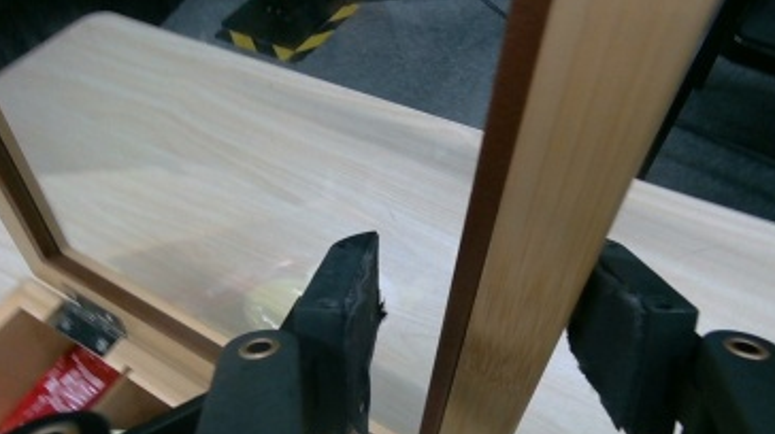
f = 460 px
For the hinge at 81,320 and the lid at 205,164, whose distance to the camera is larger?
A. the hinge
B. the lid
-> B.
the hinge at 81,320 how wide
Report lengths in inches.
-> 0.7 in
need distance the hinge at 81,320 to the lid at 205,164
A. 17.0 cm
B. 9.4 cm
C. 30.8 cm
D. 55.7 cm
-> A.
